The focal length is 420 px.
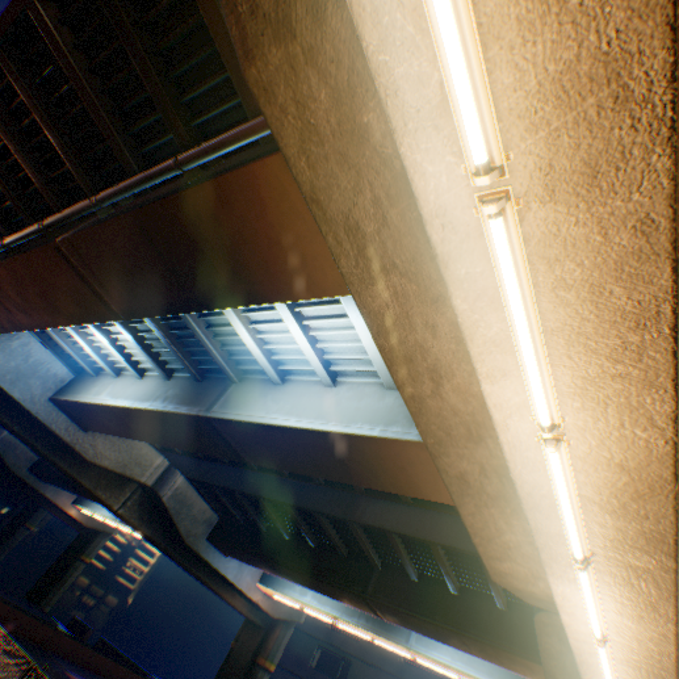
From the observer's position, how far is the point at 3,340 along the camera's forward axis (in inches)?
661

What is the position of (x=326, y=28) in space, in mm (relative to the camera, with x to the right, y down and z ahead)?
(-92, -2311, 3101)

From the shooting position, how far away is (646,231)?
244cm

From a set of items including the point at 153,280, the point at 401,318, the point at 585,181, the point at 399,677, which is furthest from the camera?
the point at 399,677

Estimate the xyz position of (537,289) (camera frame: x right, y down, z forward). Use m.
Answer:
(1.47, -0.37, 3.03)

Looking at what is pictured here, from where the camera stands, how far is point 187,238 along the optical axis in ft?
22.6

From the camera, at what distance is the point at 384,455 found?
872cm

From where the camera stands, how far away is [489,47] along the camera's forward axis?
7.27 ft

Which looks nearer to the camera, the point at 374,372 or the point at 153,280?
the point at 153,280

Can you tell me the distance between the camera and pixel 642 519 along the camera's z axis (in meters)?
4.18

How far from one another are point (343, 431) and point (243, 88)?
638 cm

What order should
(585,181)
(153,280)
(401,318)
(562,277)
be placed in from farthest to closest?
(153,280) → (401,318) → (562,277) → (585,181)

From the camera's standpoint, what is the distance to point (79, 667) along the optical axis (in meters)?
24.6

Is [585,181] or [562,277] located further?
[562,277]

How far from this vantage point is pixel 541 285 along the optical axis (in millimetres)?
2990

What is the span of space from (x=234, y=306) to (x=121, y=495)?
1853 cm

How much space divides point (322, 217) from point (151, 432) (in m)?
13.3

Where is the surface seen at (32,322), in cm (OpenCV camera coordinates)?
(-907, -51, 1288)

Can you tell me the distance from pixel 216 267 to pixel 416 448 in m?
4.90

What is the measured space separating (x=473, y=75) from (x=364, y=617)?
83.0 ft

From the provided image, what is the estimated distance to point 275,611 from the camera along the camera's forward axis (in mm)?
27435

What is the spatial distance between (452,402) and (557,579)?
10.3ft

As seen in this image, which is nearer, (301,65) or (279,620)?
(301,65)
